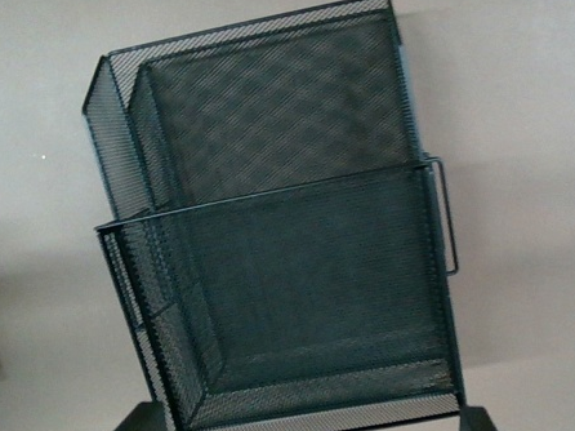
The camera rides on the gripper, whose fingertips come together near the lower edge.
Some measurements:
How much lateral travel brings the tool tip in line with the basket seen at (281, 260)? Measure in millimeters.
left by 57 mm
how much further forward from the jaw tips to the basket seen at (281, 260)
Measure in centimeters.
35.9 cm
